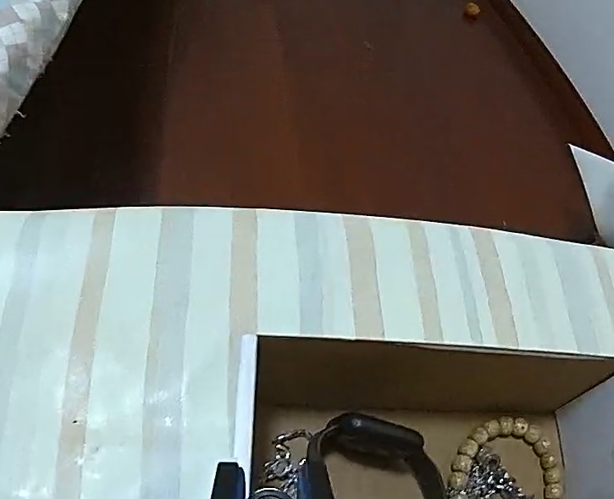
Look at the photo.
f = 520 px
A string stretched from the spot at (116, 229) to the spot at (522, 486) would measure 26.1cm.
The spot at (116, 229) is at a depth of 28.0cm.
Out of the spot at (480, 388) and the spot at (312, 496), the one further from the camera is the spot at (480, 388).
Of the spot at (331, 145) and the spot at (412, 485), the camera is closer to the spot at (412, 485).
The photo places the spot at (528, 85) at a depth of 131.0cm.
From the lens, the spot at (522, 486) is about 22.9cm away.
